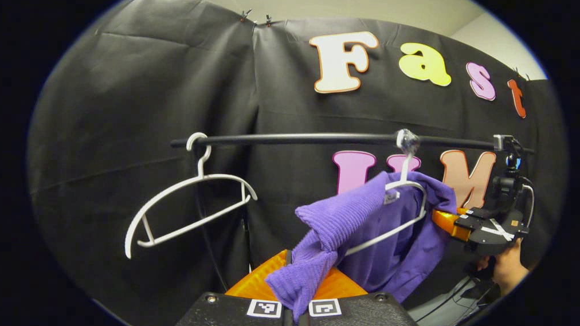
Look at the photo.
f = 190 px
| range to pixel (252, 158) (m) | 0.655 |
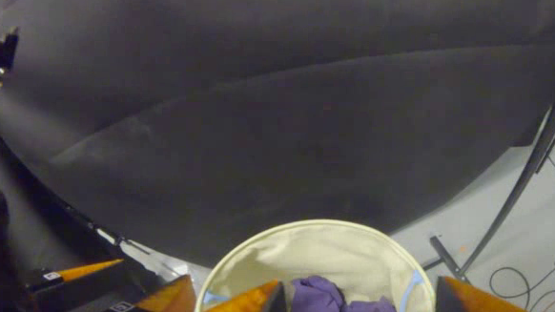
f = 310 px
| range to pixel (435, 245) (m) | 0.760 |
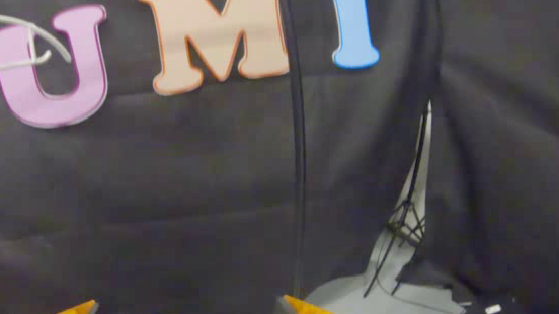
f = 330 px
| range to pixel (388, 137) (m) | 0.952 |
